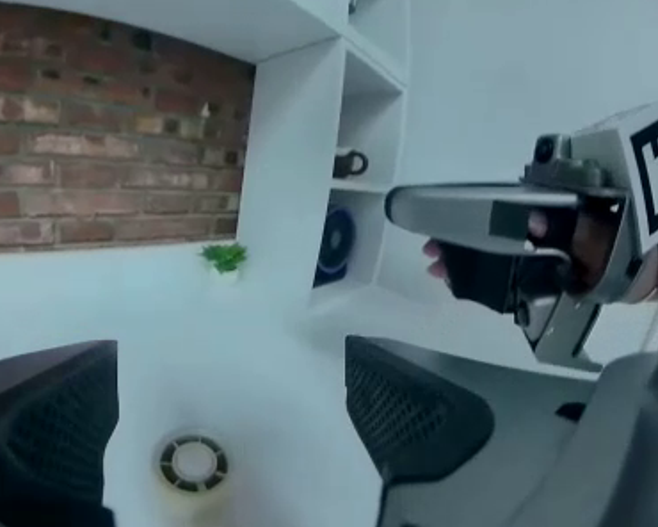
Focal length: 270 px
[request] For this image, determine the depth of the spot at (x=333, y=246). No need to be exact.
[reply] Around 631 millimetres.
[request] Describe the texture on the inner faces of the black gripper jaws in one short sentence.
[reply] They have a raised crosshatched grid texture.
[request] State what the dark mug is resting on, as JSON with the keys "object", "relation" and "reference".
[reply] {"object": "dark mug", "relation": "on", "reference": "white shelf"}
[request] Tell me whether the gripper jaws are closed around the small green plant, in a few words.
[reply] No, they aren't.
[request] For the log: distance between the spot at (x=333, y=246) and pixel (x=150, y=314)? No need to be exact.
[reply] About 410 millimetres, straight-line.
